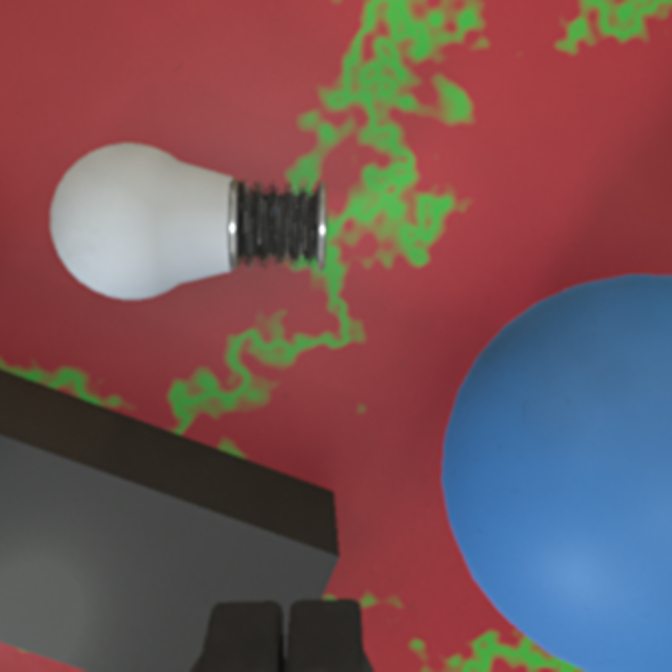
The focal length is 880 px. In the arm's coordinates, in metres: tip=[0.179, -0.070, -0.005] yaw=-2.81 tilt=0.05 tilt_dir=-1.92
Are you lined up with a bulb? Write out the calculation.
Bulb: at (173, 221)
Where the gripper would land: (294, 447)
Gap right in the image ≈ -0.018 m
Gap up in the image ≈ 0.050 m
Image right, in the arm's axes = (cos(yaw), sin(yaw)) = (cos(-2.81), sin(-2.81)) = (-0.946, -0.326)
Image up, in the arm's axes = (-sin(yaw), cos(yaw)) = (0.326, -0.946)
Move = gap right × image right + gap up × image up = -0.018 × (-0.946, -0.326) + 0.050 × (0.326, -0.946) = (0.033, -0.041) m
Target = tip + move = (0.179, -0.070) + (0.033, -0.041) = (0.212, -0.111) m
Distance to move = √(0.033² + (-0.041)²) = 0.053 m
Lined up (within 0.02 m)? 0.053 ≥ 0.02, so no
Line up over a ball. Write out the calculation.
Ball: at (657, 478)
Where the gripper would land: (294, 447)
Gap right in the image ≈ 0.050 m
Gap up in the image ≈ 0.017 m (measured in the arm's xy plane; from this camera angle, the point appears below the landing spot)
Image right, in the arm's axes = (cos(yaw), sin(yaw)) = (cos(-2.81), sin(-2.81)) = (-0.946, -0.326)
Image up, in the arm's axes = (-sin(yaw), cos(yaw)) = (0.326, -0.946)
Move = gap right × image right + gap up × image up = 0.050 × (-0.946, -0.326) + 0.017 × (0.326, -0.946) = (-0.042, -0.032) m
Target = tip + move = (0.179, -0.070) + (-0.042, -0.032) = (0.137, -0.102) m
Distance to move = √((-0.042)² + (-0.032)²) = 0.053 m
Lined up already (within 0.02 m)? 0.053 ≥ 0.02, so no
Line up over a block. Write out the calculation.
Block: at (66, 521)
Where the gripper would land: (294, 447)
Gap right in the image ≈ -0.039 m
Gap up in the image ≈ -0.002 m
Image right, in the arm's axes = (cos(yaw), sin(yaw)) = (cos(-2.81), sin(-2.81)) = (-0.946, -0.326)
Image up, in the arm's axes = (-sin(yaw), cos(yaw)) = (0.326, -0.946)
Move = gap right × image right + gap up × image up = -0.039 × (-0.946, -0.326) + (-0.002) × (0.326, -0.946) = (0.036, 0.015) m
Target = tip + move = (0.179, -0.070) + (0.036, 0.015) = (0.215, -0.055) m
Distance to move = √(0.036² + 0.015²) = 0.039 m
Lined up already (within 0.02 m)? 0.039 ≥ 0.02, so no
